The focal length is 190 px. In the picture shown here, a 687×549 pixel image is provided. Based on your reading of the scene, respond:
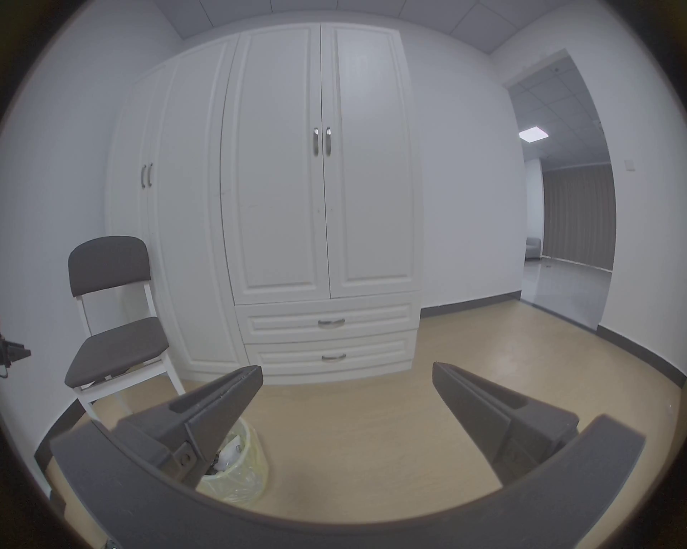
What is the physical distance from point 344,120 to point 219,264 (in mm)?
740

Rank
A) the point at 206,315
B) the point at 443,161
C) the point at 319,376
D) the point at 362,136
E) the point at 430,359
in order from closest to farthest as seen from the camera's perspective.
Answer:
1. the point at 362,136
2. the point at 206,315
3. the point at 319,376
4. the point at 430,359
5. the point at 443,161

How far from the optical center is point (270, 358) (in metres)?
0.769

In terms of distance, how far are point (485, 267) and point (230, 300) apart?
1.918 meters

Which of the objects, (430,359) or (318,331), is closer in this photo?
(318,331)

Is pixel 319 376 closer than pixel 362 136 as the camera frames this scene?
No

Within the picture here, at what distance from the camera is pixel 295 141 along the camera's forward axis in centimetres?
58.6

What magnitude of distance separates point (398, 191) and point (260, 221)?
542mm

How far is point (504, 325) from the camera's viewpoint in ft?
3.855

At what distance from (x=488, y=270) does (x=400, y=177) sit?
140.8cm

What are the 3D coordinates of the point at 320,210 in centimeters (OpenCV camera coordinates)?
(-8.3, -23.5, 66.0)

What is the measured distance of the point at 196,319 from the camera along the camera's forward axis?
687 mm

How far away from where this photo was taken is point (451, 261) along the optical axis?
1.371 meters

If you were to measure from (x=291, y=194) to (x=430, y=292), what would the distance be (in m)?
1.267

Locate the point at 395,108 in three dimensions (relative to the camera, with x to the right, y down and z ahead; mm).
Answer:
(215, -685, 589)

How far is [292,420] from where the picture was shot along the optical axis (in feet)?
2.032

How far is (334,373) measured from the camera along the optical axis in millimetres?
829

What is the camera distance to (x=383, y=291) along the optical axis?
75.8 centimetres

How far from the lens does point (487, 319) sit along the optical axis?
131.1 centimetres

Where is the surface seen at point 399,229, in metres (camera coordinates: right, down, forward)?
(0.224, -0.181, 0.710)

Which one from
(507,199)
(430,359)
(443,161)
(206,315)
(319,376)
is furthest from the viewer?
(507,199)

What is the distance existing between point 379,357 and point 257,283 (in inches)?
25.24

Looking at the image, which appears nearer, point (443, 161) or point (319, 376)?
point (319, 376)
